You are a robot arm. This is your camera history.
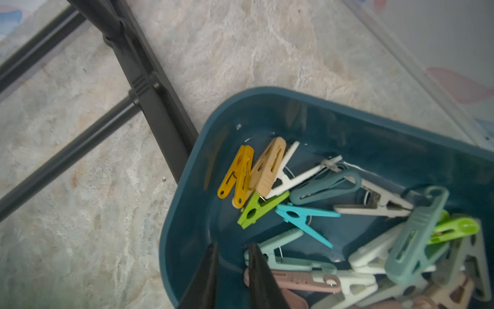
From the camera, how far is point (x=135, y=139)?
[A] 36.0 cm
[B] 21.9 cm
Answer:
B
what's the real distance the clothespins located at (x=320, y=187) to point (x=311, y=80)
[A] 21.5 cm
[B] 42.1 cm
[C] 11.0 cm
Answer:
C
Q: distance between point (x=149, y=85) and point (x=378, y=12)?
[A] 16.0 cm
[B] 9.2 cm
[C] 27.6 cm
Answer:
C
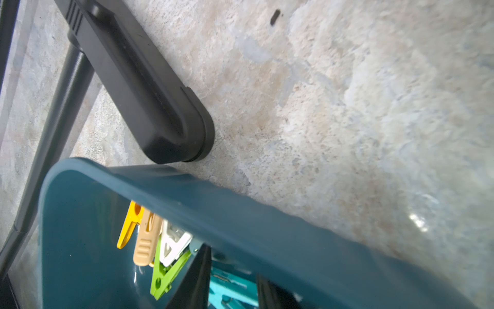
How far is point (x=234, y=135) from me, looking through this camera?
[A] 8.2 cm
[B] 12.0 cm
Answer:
B
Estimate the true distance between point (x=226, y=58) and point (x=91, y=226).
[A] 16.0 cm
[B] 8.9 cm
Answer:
A
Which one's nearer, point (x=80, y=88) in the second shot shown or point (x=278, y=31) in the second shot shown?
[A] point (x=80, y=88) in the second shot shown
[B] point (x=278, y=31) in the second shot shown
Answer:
B
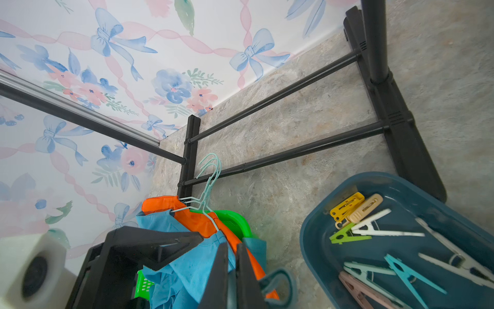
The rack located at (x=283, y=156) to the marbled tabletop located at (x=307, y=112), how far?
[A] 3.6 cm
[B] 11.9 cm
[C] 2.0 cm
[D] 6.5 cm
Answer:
B
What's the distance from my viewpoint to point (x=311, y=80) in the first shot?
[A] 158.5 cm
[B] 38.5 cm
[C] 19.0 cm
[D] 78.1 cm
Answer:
C
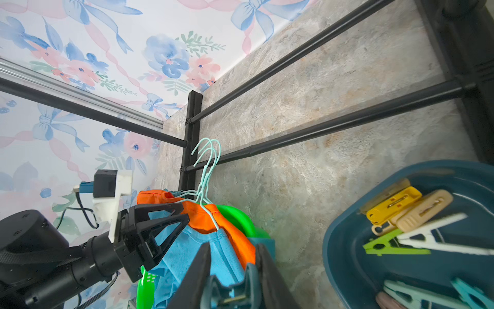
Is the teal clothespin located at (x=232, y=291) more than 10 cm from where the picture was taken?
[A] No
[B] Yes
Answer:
A
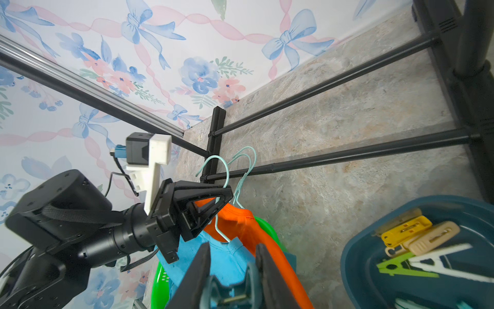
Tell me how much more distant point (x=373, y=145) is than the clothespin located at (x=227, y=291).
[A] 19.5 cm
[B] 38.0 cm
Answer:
A
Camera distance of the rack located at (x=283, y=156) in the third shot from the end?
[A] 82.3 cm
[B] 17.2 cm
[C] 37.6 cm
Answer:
C
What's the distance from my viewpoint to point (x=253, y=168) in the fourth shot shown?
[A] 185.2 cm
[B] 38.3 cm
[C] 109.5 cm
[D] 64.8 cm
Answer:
B
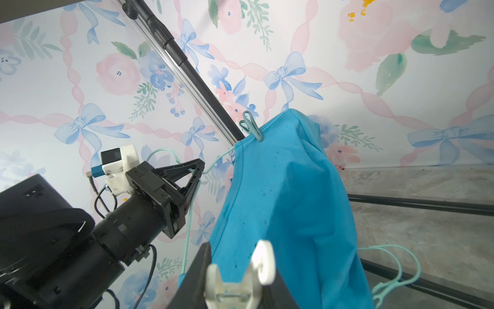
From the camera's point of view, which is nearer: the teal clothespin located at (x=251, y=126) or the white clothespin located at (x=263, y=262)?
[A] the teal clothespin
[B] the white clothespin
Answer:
B
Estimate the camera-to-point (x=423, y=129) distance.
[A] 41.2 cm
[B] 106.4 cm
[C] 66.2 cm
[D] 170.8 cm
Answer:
A
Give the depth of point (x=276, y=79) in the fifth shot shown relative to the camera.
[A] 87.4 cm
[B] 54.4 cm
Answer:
B
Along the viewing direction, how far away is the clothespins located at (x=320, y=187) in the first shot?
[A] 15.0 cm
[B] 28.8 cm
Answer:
A
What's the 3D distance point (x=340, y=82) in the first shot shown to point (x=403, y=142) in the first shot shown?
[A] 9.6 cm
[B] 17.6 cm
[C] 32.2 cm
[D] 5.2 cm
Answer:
A
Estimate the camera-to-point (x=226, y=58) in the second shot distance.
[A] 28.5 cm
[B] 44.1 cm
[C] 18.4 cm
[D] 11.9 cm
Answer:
D
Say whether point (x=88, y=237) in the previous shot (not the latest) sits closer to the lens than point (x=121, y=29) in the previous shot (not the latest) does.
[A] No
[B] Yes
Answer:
B
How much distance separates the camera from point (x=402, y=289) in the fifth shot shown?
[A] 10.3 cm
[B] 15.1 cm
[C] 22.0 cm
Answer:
C
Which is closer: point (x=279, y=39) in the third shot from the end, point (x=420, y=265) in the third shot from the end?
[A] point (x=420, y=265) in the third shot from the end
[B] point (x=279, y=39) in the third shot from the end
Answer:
A
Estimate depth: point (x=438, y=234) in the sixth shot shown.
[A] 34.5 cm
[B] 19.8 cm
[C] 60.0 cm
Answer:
A
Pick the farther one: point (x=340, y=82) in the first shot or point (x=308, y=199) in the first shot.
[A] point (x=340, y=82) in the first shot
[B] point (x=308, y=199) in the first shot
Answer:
A
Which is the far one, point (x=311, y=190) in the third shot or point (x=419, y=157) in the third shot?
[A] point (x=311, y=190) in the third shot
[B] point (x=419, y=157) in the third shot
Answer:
A
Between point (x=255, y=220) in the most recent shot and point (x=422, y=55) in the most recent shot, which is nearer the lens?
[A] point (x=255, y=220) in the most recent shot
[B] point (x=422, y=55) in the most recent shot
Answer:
A
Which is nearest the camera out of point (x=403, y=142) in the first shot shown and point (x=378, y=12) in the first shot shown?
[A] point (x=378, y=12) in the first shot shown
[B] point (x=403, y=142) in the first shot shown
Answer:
B
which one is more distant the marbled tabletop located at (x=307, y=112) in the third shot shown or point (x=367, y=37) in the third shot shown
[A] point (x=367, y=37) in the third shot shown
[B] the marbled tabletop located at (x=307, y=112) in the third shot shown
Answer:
B
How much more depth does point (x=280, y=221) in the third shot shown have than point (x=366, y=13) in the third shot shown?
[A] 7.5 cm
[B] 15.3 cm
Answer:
B
